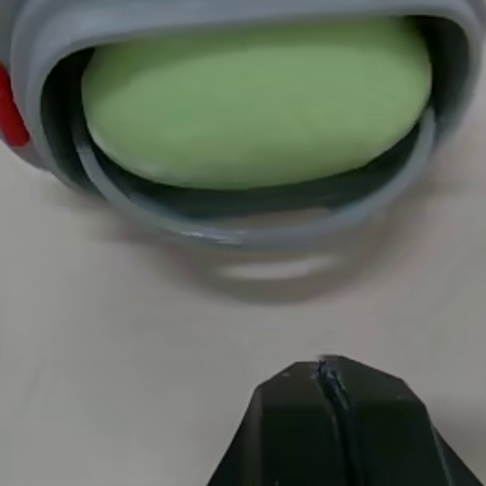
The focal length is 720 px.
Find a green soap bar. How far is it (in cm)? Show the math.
Position in the image: (242, 108)
Endpoints: (89, 125), (428, 88)
Span in pixels = sqrt((428 - 89)^2 + (125 - 88)^2) = 341 px
True span ≈ 4.8 cm
Distance = focal length * true span / span in pixels = 720 * 4.8 / 341 = 10.1 cm
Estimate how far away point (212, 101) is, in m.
0.098
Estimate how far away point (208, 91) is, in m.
0.097
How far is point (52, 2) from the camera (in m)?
0.091
